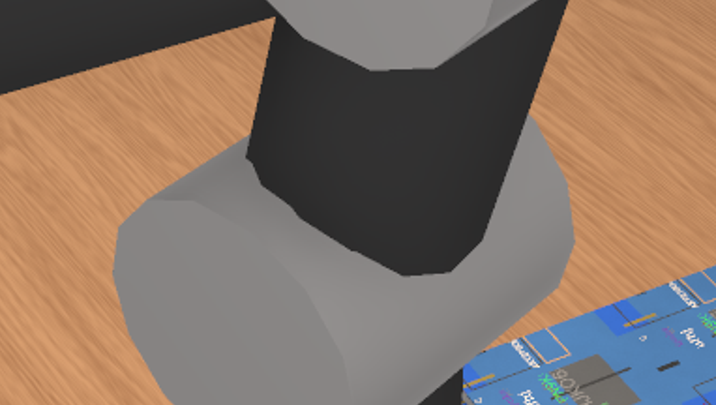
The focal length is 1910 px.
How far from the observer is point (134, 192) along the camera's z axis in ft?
3.303

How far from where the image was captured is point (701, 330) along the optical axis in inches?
35.45

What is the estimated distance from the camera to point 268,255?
0.585 meters

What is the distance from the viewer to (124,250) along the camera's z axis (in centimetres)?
63.9

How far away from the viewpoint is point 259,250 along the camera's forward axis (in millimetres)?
587

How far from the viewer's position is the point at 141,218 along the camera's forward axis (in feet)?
2.044

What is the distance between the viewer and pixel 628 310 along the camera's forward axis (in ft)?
2.995
